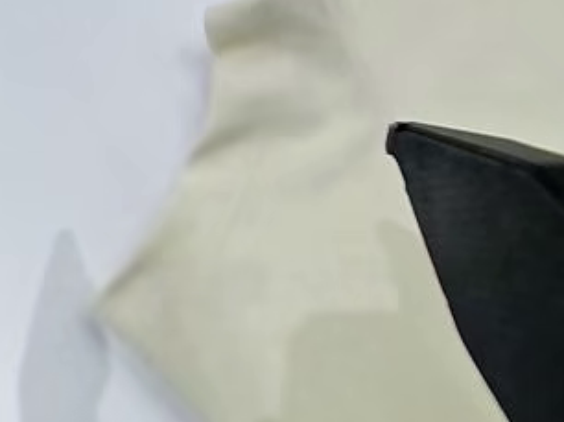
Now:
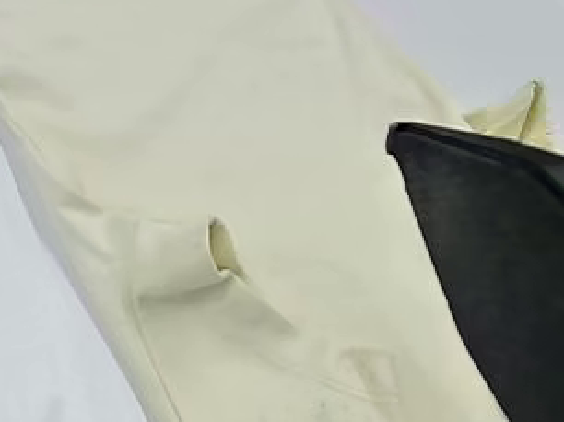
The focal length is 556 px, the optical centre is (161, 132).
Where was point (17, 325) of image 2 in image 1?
[464, 113]
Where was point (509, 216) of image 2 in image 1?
on the gripper
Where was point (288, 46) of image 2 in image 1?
out of view
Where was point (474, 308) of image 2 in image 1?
on the gripper
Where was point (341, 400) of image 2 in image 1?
out of view
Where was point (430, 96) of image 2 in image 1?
out of view
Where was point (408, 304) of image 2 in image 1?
out of view
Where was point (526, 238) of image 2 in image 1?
on the gripper
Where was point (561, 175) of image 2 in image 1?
on the gripper
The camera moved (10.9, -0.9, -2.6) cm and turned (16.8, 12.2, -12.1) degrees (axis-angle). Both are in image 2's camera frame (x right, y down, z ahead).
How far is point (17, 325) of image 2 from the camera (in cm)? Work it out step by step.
Match in image 1: (464, 113)
Lens distortion: small
With the camera's turn undone = (464, 113) rotated by (-16.8, -12.2, 12.1) degrees = (316, 324)
Parallax in x = 316 - 17 = 299 px
Pixels from centre = 316 - 161 = 155 px
Depth = (focal length × move right - pixels from centre × move ahead) / parallax = (556 × 10.9 - 155 × (-2.6)) / 299 = (6060.4 - (-403)) / 299 = 6463.4 / 299 = 21.6 cm
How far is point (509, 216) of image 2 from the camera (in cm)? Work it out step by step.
Match in image 1: it moves with the camera, so can't triangulate
Estimated depth ≈ 6.9 cm
